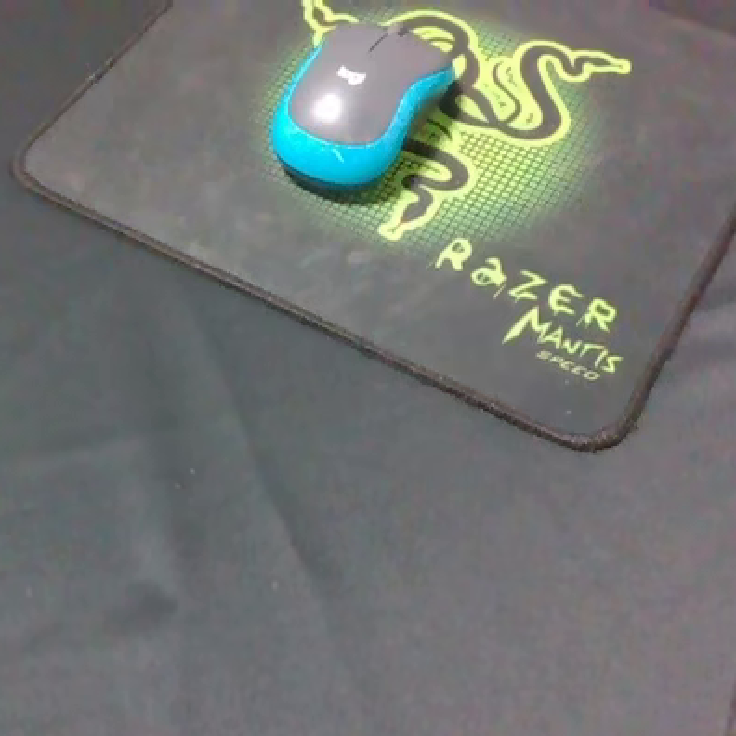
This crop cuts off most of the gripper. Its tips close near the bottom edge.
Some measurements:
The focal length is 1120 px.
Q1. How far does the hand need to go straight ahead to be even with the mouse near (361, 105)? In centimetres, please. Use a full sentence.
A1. The forward distance from the fingertips along the gripper's pointing direction to the mouse near (361, 105) is 35.9 cm.

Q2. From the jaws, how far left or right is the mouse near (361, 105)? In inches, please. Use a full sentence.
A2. Relative to the jaws, the side-to-side position of the mouse near (361, 105) is 2.3 in to the right.

